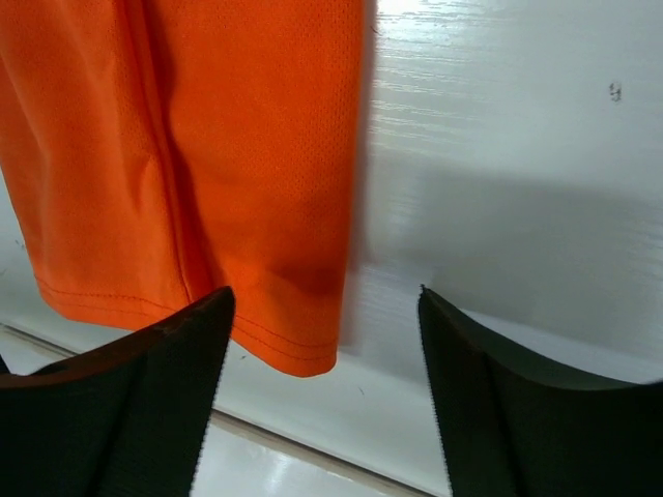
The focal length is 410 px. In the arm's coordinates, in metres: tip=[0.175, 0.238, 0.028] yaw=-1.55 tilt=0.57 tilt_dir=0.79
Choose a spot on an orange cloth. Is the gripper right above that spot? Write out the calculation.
Orange cloth: at (178, 134)
Going straight down, the gripper lands at: (337, 282)
Error right in the picture ≈ -0.066 m
Error up in the picture ≈ 0.051 m
Picture right, in the arm's axes = (cos(yaw), sin(yaw)) = (cos(-1.55), sin(-1.55)) = (0.021, -1.000)
Picture up, in the arm's axes = (-sin(yaw), cos(yaw)) = (1.000, 0.021)
Move = error right × picture right + error up × picture up = -0.066 × (0.021, -1.000) + 0.051 × (1.000, 0.021) = (0.050, 0.067) m
New position = tip + move = (0.175, 0.238) + (0.050, 0.067) = (0.225, 0.305) m
Distance to move = √(0.050² + 0.067²) = 0.084 m
Lined up (within 0.02 m)? 0.084 ≥ 0.02, so no
